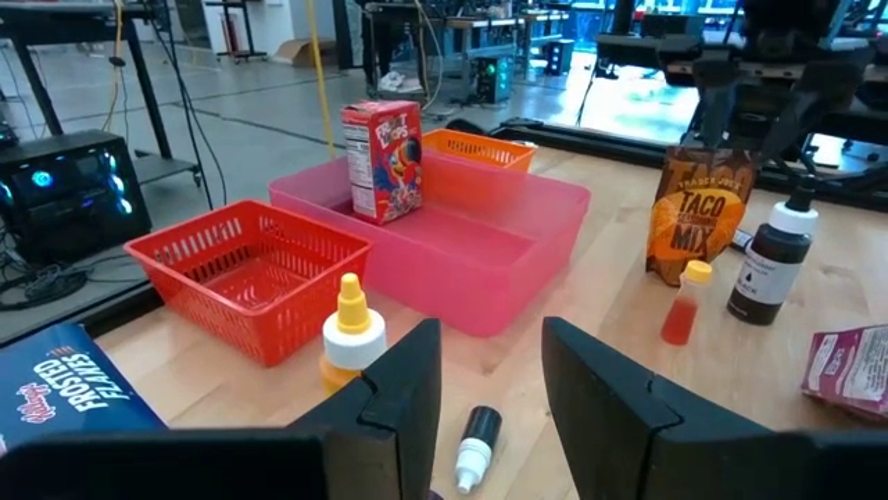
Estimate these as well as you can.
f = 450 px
[request] Is the tiny orange bottle at pixel [355, 346] on the gripper's line, within 4 centimeters?
[reply] No.
[request] The dark bottle at pixel [779, 249] sits on which side of the fingers, left or right?
[reply] Right.
[request] How far is the taco mix packet at pixel [708, 179] from the end effector fingertips? Report lengths in centimetres. A rough figure will do.
[reply] 34 centimeters.
[request] Quick one: lateral offset from the jaws to the red basket at pixel [244, 265]? Report lengths in centimetres. A rough figure will do.
[reply] Left: 19 centimeters.
[request] The dark bottle at pixel [779, 249]: how far in front of the fingers, along the direction the hand points? Report lengths in centimetres. A rough figure will do.
[reply] 21 centimeters.
